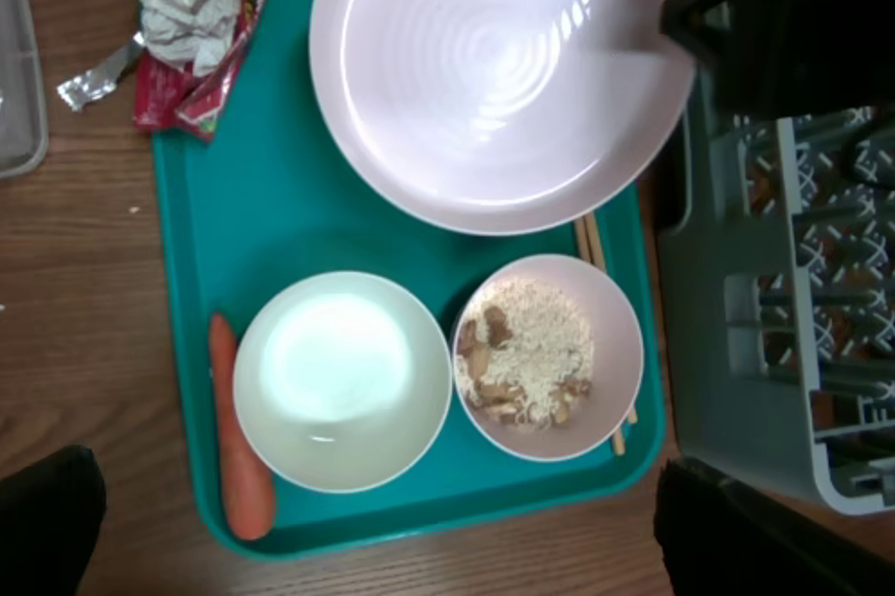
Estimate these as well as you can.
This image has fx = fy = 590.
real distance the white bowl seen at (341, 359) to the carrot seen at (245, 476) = 9 cm
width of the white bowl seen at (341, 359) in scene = 12 cm
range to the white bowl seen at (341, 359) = 36 cm
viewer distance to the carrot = 33 cm
